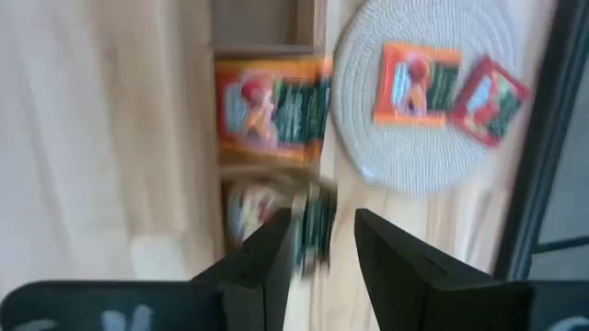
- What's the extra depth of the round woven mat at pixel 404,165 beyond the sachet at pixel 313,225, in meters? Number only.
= 0.080
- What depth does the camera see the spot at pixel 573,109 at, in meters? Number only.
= 0.324
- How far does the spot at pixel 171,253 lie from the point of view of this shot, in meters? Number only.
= 0.261
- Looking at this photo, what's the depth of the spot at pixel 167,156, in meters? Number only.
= 0.238
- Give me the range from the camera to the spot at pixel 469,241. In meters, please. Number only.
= 0.359
